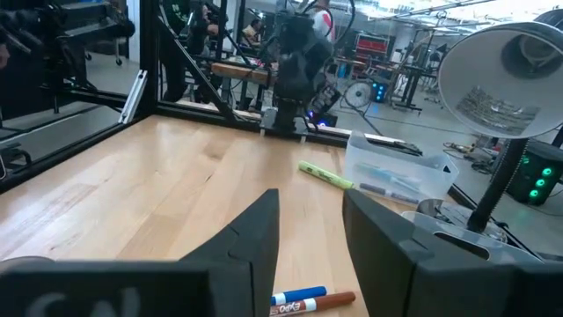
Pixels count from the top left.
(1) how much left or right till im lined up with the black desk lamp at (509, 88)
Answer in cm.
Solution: 26.4 right
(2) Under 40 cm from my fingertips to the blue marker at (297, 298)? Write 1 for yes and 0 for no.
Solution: 1
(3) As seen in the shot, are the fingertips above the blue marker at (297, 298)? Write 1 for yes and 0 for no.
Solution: 1
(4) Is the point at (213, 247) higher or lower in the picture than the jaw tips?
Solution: lower
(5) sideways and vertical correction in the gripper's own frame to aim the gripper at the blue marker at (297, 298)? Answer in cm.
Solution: 0.7 right; 18.1 down
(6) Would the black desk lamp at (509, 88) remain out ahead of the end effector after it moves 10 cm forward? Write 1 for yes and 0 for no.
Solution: 1
